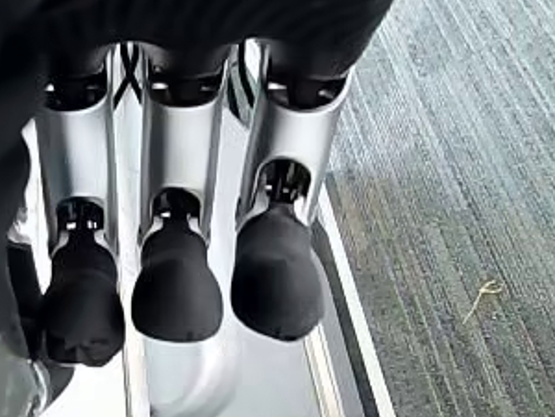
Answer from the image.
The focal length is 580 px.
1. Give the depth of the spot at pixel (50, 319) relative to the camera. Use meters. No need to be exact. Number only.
0.10
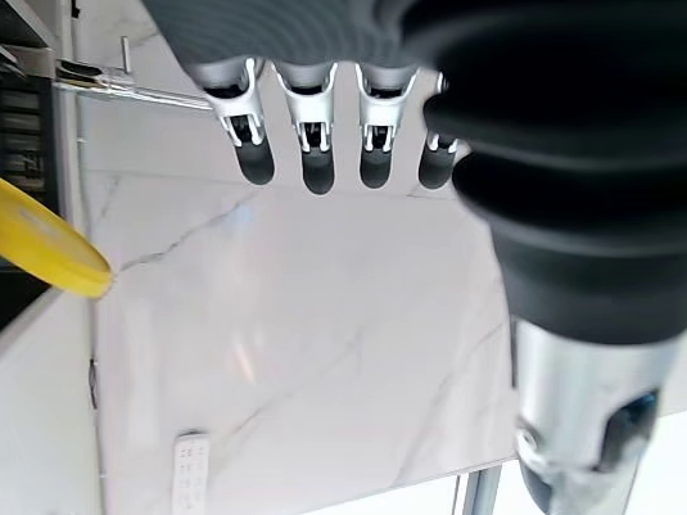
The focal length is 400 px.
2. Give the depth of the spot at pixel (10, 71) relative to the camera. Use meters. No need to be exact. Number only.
0.52
